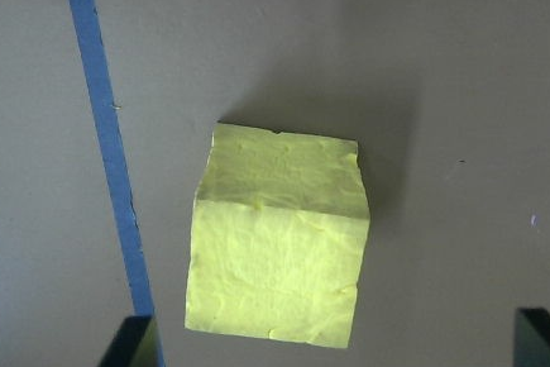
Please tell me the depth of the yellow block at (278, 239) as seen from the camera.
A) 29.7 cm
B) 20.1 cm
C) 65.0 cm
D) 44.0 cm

B

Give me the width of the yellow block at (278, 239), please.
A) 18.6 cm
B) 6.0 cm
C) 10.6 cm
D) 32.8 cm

B

